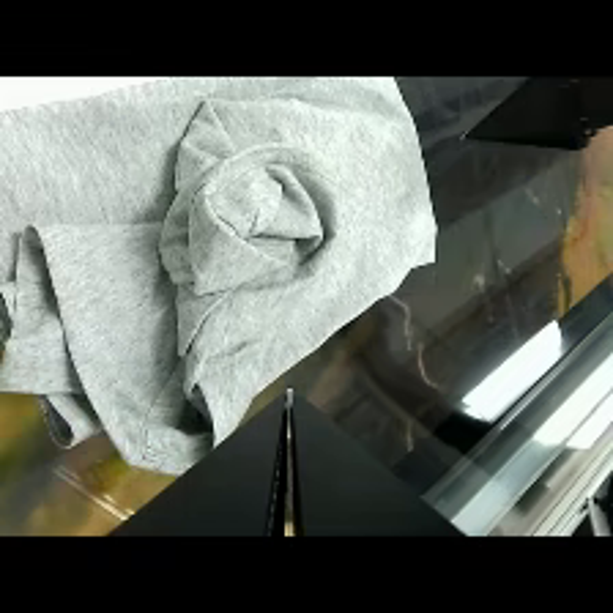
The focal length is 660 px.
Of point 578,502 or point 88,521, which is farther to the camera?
point 578,502

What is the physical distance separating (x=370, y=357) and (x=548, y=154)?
0.952 feet

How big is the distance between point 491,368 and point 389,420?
13.8 cm

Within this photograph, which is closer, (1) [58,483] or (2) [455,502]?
(1) [58,483]

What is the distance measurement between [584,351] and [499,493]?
0.210 meters

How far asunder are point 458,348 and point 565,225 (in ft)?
0.641

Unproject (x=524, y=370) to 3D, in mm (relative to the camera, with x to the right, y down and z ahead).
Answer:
(234, 53, 645)

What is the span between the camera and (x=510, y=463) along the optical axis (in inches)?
24.55

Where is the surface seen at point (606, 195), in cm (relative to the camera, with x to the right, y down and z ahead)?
(34.3, -13.0, 70.4)

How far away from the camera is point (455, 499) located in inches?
23.12

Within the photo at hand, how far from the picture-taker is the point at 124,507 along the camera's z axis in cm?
38.8

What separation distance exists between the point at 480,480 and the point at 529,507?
0.279 feet

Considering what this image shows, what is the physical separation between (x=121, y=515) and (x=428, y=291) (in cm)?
29.9

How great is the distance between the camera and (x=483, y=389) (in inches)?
23.85

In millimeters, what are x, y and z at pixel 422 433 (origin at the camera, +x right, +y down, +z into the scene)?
(116, 99, 558)

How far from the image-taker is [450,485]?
590mm

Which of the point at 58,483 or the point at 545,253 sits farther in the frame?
the point at 545,253

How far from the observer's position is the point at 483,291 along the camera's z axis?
589 mm

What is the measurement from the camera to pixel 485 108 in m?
0.559

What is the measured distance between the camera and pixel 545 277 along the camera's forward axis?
650mm

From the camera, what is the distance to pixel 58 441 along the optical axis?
35.7 cm
